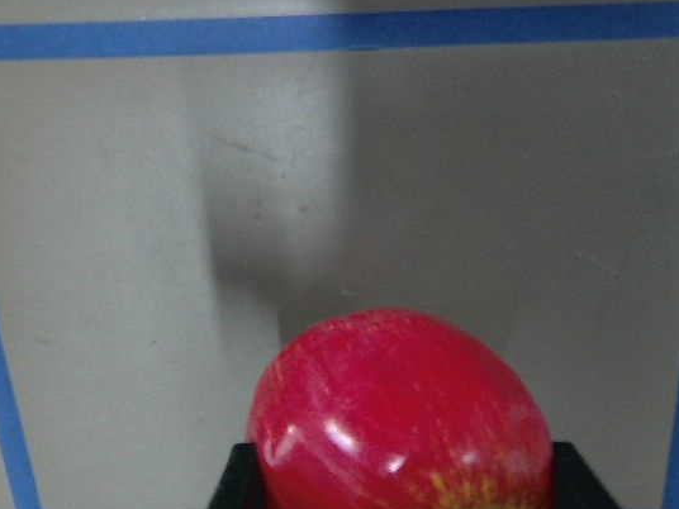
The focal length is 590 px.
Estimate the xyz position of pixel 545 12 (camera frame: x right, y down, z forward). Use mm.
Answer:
(59, -70, 166)

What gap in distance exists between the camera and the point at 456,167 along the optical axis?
0.590 feet

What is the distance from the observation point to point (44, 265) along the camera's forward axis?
195mm

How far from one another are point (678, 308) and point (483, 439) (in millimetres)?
106

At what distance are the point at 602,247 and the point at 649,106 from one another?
4.5 centimetres

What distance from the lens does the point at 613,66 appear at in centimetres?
16.9

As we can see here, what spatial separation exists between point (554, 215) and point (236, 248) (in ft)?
0.335

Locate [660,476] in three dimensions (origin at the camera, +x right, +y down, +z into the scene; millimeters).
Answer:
(118, 82, 211)

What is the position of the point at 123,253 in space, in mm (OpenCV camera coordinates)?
(-70, 0, 193)

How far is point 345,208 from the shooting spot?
0.608 feet

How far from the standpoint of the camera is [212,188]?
0.185 metres

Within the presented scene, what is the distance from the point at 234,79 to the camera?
175mm

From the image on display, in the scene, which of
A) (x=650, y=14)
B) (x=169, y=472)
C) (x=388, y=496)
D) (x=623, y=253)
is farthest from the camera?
(x=169, y=472)

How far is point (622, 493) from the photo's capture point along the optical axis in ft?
0.701

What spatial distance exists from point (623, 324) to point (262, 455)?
128mm

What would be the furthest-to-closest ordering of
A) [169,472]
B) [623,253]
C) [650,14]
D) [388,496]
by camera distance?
[169,472] → [623,253] → [650,14] → [388,496]

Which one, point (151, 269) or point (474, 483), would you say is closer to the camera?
point (474, 483)

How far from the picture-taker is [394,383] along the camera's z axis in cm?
13.4

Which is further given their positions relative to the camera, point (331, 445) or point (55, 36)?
point (55, 36)

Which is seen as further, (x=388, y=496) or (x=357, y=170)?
(x=357, y=170)

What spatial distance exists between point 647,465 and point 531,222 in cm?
10.4

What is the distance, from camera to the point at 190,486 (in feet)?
0.719

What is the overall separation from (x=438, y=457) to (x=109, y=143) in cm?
13.3
